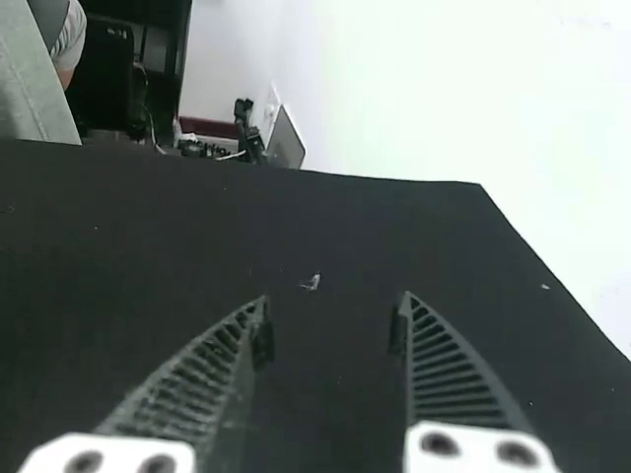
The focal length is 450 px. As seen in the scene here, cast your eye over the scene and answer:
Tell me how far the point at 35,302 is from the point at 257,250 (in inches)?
5.77

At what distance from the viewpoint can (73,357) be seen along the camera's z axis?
25.4 centimetres

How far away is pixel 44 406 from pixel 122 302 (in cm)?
7.3

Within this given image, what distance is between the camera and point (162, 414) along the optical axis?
0.271ft

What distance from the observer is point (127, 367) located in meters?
0.254

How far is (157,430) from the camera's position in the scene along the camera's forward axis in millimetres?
80

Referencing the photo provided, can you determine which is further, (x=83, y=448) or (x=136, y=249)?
(x=136, y=249)

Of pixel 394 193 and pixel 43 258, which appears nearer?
pixel 43 258

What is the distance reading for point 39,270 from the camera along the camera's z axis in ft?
0.957

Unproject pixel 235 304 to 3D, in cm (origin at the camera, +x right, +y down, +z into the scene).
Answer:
(-5.0, 4.9, 29.9)

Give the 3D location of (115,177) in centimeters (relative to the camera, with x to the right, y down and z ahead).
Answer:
(-16.2, -4.4, 37.5)

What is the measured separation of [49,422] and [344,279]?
19.7 cm

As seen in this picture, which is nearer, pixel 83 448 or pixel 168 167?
pixel 83 448

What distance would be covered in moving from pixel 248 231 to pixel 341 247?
75mm

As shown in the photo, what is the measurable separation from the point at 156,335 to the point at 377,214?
0.697 ft

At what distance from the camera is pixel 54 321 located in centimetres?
26.8

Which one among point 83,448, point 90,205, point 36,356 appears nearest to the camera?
point 83,448

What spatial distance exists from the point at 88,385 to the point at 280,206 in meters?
0.200

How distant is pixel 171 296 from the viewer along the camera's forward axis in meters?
0.296

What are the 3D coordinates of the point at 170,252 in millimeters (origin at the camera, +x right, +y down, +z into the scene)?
(-101, 16, 325)

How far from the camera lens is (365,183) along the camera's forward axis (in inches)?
17.06

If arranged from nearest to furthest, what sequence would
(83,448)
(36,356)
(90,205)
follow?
1. (83,448)
2. (36,356)
3. (90,205)

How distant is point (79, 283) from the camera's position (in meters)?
0.291
